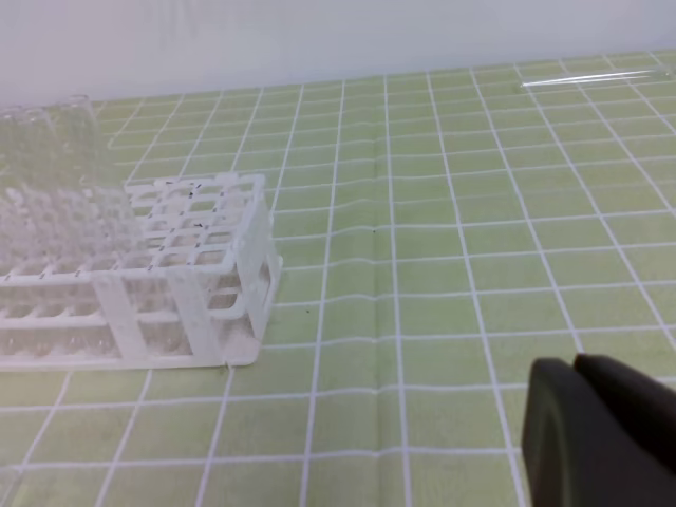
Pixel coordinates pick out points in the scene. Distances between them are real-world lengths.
Question: What is the distance between the spot at (534, 349) and the spot at (399, 81), measured point to point?
Answer: 43.4 centimeters.

Question: Which object lies further away from the lens, the spot at (129, 183) or the spot at (566, 50)?
Answer: The spot at (566, 50).

Question: Locate the test tube holder and estimate the distance from the camera (cm). Write "none" for anything that's not in the picture.
Answer: (202, 265), 31.7 centimeters

